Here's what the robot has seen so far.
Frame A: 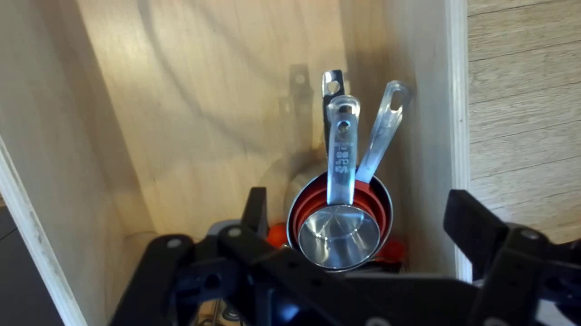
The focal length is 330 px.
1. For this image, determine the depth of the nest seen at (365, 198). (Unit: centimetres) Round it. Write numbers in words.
twenty-eight centimetres
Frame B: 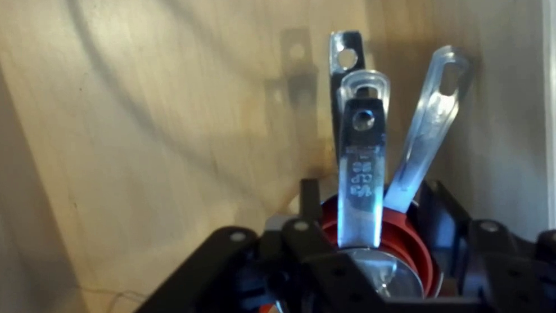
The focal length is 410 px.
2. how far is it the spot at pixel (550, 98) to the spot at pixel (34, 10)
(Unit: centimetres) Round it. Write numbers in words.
twenty-three centimetres
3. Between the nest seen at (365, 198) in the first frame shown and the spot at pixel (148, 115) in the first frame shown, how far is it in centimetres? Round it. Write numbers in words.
nineteen centimetres
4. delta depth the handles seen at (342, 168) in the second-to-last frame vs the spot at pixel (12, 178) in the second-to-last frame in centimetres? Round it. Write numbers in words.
six centimetres
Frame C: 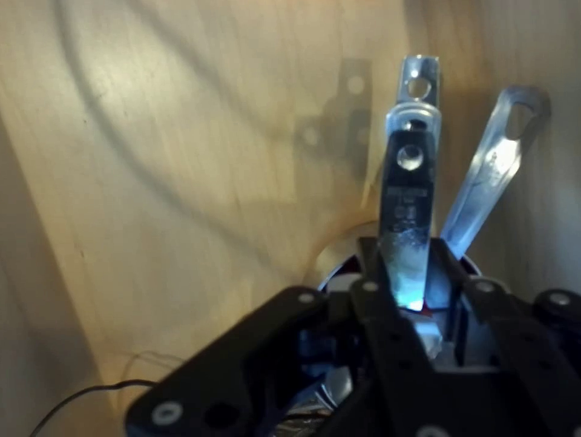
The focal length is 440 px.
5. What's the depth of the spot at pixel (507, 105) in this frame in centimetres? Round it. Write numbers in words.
fifteen centimetres
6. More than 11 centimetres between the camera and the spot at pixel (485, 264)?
yes
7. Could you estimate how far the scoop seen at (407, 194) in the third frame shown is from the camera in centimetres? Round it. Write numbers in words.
fifteen centimetres
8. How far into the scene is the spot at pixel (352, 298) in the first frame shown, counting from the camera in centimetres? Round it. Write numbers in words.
eight centimetres
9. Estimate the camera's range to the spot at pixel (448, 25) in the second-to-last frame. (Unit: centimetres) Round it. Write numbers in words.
twenty-one centimetres
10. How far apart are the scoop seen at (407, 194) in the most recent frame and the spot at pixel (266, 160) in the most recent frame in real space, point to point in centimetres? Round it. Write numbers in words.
nine centimetres
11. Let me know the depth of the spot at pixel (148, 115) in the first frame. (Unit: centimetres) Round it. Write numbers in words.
twenty-seven centimetres
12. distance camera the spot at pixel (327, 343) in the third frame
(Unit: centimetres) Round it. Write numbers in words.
twelve centimetres
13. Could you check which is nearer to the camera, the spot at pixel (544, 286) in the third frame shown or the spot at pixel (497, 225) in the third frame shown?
the spot at pixel (544, 286) in the third frame shown
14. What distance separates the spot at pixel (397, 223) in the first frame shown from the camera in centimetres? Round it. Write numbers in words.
thirty-two centimetres
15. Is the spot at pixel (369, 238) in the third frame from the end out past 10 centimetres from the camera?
yes
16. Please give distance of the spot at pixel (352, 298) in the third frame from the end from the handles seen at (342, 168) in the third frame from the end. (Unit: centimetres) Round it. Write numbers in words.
seventeen centimetres
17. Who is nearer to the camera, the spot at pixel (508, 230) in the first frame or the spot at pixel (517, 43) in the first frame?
the spot at pixel (508, 230) in the first frame
